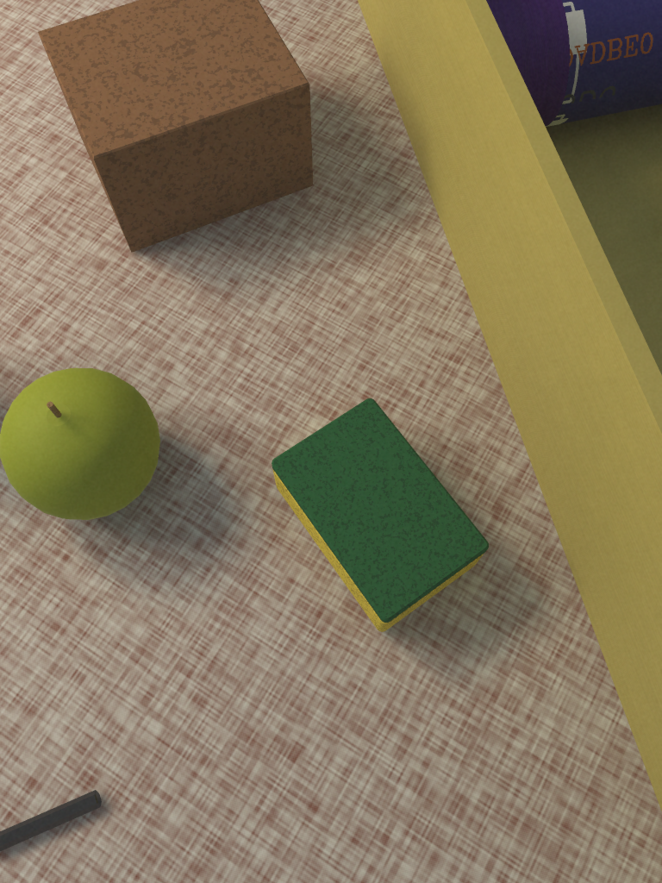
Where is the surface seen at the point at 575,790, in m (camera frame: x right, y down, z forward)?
(0.101, 0.145, 0.309)

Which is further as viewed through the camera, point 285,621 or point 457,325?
point 457,325

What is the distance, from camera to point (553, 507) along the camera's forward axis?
0.348 m

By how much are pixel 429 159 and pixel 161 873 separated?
36.9cm

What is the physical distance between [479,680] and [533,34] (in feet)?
1.029

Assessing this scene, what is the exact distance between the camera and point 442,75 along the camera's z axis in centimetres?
36.3

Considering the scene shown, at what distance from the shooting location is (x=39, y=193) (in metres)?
0.427

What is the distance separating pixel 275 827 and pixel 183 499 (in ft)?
0.485

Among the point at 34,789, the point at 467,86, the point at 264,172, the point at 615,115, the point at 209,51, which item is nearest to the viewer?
the point at 34,789

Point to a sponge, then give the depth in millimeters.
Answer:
(377, 513), 319 millimeters

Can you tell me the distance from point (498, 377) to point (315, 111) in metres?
0.203

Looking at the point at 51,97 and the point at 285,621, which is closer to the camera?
the point at 285,621

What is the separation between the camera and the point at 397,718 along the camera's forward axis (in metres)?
0.320

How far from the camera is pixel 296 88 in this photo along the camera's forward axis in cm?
36.1

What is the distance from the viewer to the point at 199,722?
31.9 cm

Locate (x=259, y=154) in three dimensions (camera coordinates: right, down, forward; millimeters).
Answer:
(-37, -149, 388)

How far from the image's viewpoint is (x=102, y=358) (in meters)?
0.386

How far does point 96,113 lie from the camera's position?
1.163 ft
